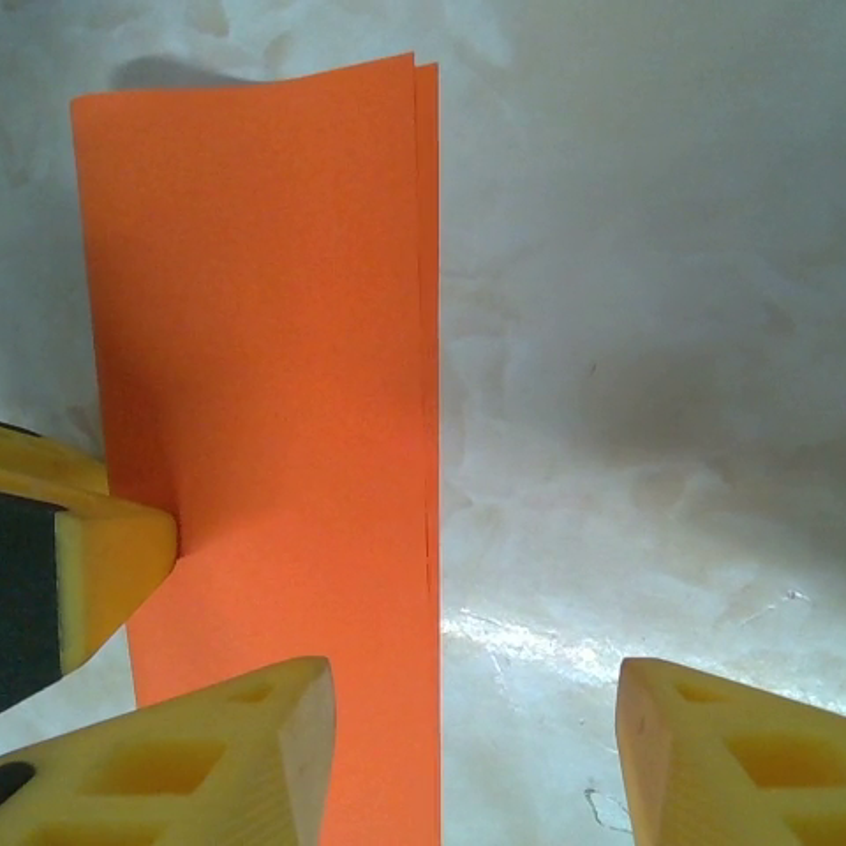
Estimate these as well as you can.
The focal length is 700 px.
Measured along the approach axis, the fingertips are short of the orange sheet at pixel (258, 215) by 86 mm.
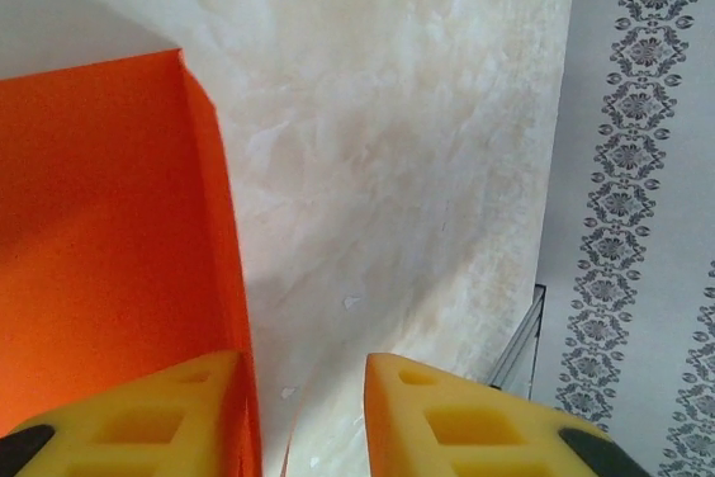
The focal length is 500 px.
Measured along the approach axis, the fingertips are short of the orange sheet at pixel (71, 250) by 30 mm.
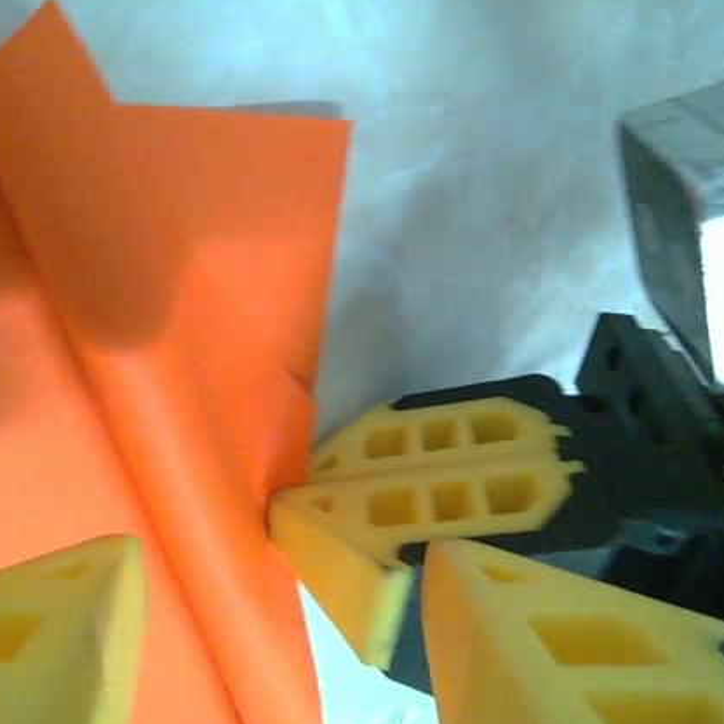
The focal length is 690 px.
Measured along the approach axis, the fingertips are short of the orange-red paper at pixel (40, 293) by 26 mm.
